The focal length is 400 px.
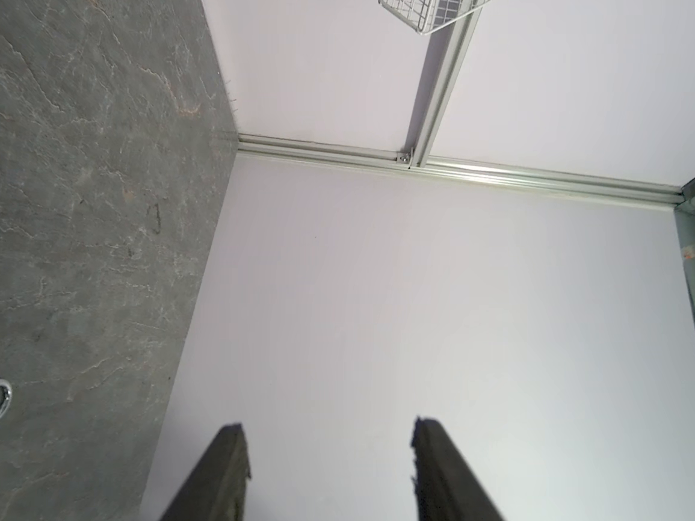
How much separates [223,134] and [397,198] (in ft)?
1.255

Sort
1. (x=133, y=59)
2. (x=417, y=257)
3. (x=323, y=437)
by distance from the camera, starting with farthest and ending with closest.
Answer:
(x=417, y=257) → (x=323, y=437) → (x=133, y=59)

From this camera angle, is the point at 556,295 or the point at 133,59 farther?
the point at 556,295

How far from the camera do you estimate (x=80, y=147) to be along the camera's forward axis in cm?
34.4

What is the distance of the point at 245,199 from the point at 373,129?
29.9 centimetres

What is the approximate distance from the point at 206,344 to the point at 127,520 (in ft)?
0.809

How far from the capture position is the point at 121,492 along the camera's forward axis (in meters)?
0.538

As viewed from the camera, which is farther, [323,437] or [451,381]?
[451,381]

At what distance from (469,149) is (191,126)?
0.560m

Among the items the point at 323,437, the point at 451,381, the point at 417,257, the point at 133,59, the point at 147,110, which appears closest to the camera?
the point at 133,59

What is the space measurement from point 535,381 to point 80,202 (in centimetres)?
75.3

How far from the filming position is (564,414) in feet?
2.484

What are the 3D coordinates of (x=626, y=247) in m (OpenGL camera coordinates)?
(0.583, 0.031, -0.893)

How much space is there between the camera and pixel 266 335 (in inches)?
29.15

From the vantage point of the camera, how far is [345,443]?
0.702m

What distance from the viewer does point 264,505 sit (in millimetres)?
656

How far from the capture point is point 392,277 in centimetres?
81.3

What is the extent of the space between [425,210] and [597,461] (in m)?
0.498

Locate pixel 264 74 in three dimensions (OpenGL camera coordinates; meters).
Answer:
(-0.155, 0.324, -0.716)

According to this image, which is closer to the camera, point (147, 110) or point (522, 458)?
point (147, 110)

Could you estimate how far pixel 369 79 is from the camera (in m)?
0.711

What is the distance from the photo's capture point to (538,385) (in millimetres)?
770

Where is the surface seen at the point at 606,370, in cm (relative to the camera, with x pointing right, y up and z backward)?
(46.7, -18.1, -79.3)
